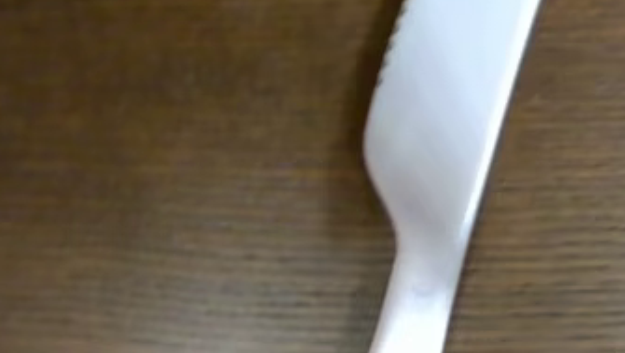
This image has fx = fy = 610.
[INFO] the spot at pixel (x=306, y=38) z-depth (cm): 10.8
[INFO] the spot at pixel (x=180, y=103) depth estimate (cm): 11.7
[INFO] the spot at pixel (x=180, y=103) → the spot at pixel (x=73, y=25) length (cm): 2.3
